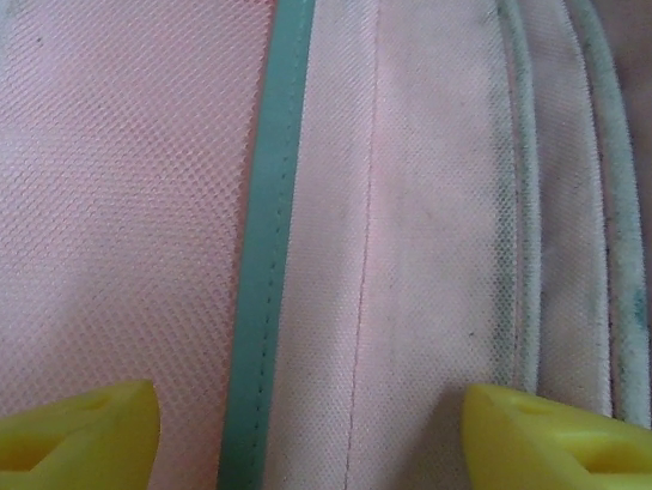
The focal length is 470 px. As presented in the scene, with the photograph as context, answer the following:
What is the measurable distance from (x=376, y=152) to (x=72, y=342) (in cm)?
8.2

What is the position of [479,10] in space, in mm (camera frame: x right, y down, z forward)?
(36, -56, 112)

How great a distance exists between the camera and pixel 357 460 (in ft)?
0.32

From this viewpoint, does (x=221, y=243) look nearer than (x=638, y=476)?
No

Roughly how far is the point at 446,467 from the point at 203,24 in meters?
0.12

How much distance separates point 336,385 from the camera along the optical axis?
0.320 feet

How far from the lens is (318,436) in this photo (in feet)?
0.32

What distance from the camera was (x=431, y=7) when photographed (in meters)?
0.11

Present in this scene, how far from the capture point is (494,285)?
0.326 ft

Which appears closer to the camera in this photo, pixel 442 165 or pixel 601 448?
pixel 601 448

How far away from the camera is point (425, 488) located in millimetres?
98

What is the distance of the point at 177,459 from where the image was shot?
0.328 ft

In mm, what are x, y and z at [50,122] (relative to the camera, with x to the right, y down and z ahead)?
(-74, -33, 122)

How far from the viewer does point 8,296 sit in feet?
0.37

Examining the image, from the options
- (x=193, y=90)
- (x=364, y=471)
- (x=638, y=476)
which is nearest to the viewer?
(x=638, y=476)

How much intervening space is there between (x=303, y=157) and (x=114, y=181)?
0.161 ft

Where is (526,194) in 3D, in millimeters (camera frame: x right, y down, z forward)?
(42, -11, 100)

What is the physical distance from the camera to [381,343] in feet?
0.33

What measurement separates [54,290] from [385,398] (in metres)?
0.08

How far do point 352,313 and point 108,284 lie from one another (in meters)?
0.06

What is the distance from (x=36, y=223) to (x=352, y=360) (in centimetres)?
8.5

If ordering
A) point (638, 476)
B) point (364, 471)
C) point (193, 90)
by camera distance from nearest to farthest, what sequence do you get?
point (638, 476)
point (364, 471)
point (193, 90)
